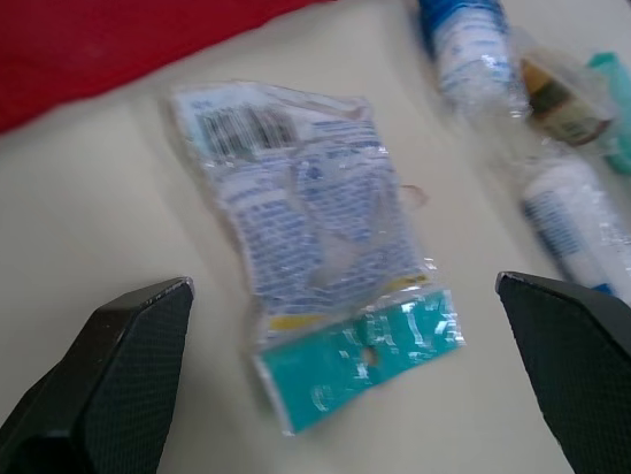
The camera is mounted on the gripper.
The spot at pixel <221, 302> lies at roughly 10.1 cm from the camera.
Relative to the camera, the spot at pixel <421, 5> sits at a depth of 21.5 cm.
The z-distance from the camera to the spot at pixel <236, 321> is 10.1 cm.
